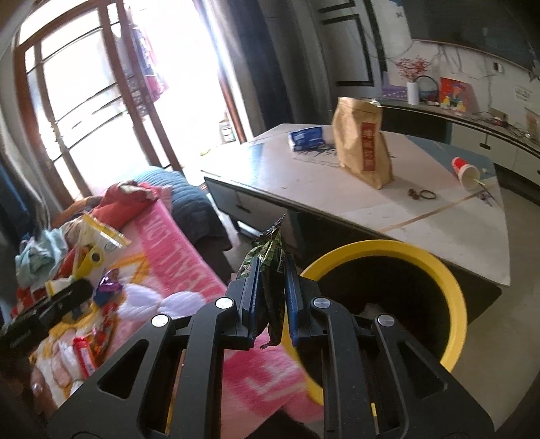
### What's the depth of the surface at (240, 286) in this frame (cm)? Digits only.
9.1

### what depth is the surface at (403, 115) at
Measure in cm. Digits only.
124.0

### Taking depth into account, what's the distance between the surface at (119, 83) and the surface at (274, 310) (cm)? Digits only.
178.2

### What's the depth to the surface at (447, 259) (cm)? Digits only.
31.1

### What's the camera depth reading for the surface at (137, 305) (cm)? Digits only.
22.8

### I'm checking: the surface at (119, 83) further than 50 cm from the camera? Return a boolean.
true

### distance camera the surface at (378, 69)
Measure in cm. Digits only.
144.5

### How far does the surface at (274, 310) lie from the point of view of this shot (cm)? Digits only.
9.9

